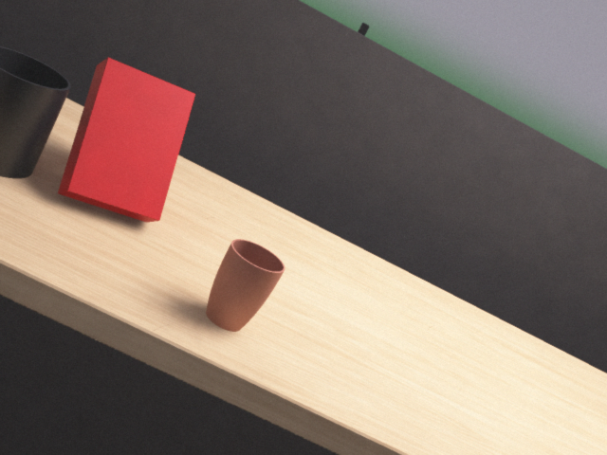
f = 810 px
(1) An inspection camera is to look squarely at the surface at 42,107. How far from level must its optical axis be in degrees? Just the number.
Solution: 0
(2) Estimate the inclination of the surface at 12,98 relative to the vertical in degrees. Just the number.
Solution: 0
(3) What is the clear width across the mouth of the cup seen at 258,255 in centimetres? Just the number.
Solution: 5.2
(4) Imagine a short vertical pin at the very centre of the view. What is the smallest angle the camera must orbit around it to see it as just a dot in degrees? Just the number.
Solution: 73
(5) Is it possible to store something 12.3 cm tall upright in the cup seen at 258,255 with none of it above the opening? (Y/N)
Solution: N
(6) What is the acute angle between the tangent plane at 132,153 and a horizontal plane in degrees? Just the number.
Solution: 59
